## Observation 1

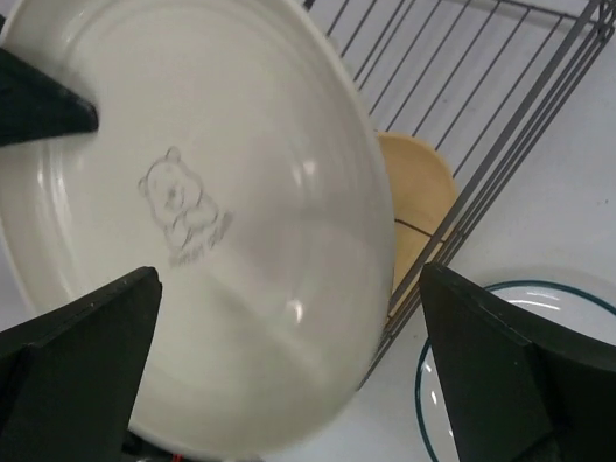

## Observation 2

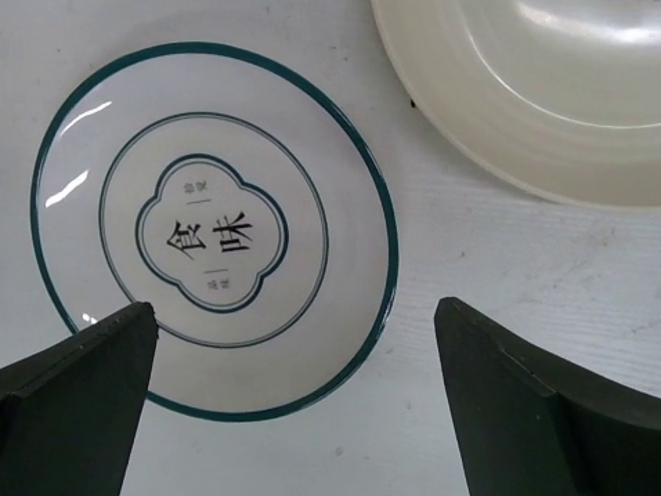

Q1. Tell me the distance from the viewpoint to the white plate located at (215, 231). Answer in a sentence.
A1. I'd estimate 26.8 centimeters.

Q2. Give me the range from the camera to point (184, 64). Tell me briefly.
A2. Roughly 24.0 centimeters from the viewpoint.

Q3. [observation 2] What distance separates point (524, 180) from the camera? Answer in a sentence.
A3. The camera is 21.2 centimeters from point (524, 180).

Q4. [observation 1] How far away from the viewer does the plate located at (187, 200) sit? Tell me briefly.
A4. 19.1 centimeters or so.

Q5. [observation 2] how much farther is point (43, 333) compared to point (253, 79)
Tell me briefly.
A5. Close to 7.3 centimeters.

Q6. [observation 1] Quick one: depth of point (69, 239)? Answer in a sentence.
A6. It's 22.0 centimeters away.

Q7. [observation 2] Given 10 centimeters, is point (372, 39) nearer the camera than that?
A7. no

